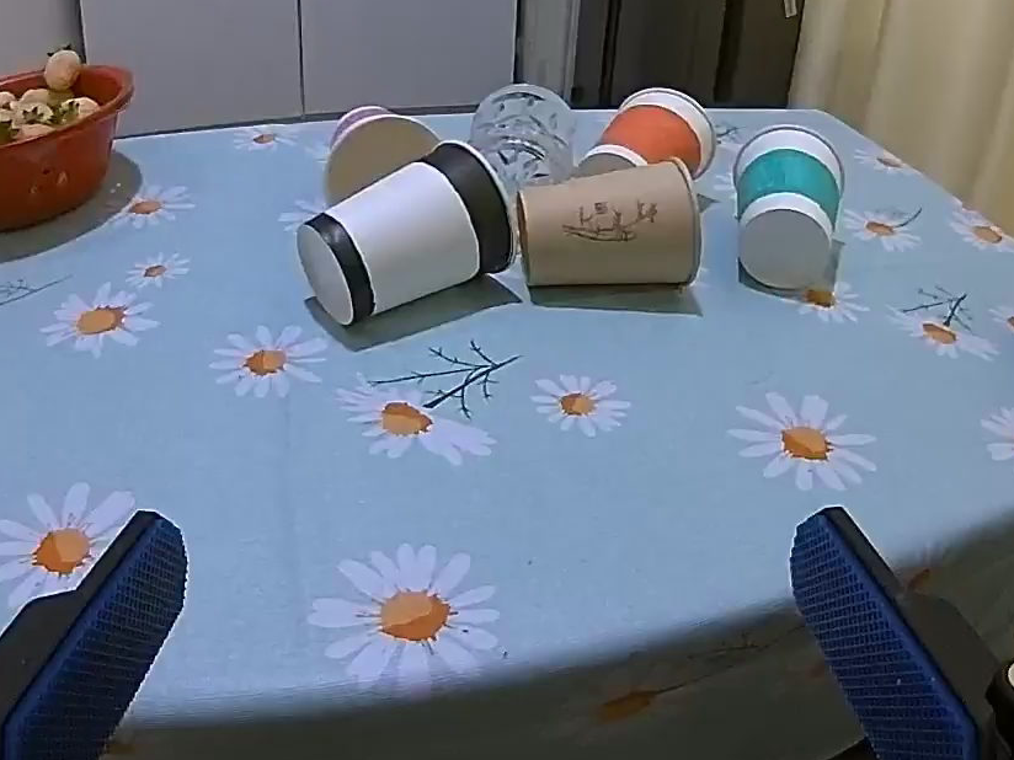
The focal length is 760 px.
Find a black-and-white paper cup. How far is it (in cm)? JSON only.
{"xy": [425, 231], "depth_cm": 35.8}
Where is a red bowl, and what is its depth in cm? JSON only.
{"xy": [28, 181], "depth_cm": 41.4}
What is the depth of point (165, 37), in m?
1.517
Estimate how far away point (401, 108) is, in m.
1.765
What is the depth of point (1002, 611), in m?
0.317
